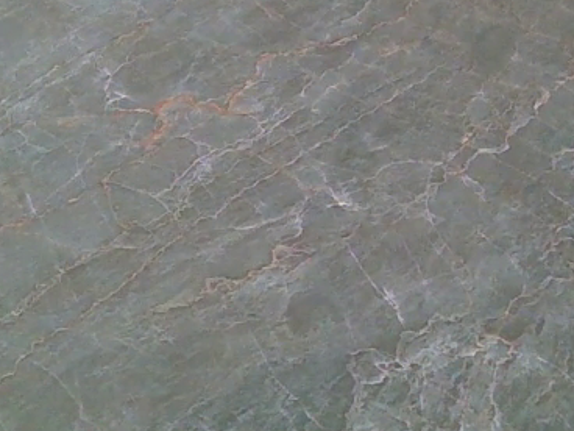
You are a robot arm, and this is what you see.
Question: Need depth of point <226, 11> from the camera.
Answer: 27.5cm

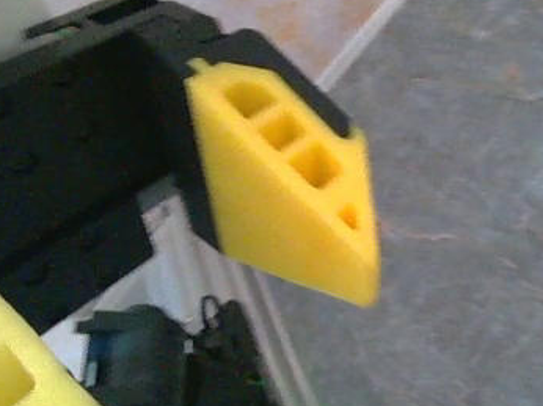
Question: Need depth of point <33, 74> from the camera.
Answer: 14.0cm

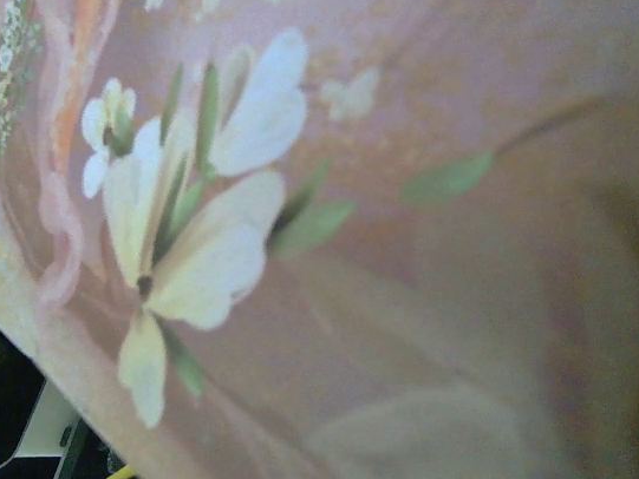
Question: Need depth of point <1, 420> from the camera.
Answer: 13.0cm

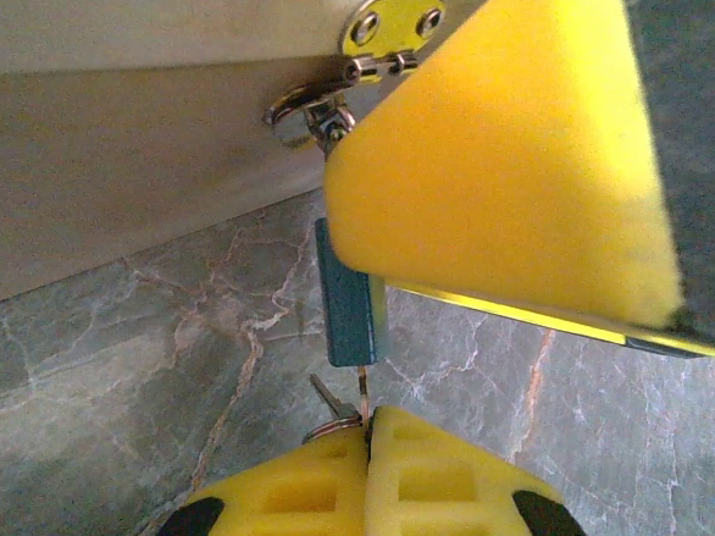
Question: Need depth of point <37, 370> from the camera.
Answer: 9.4cm

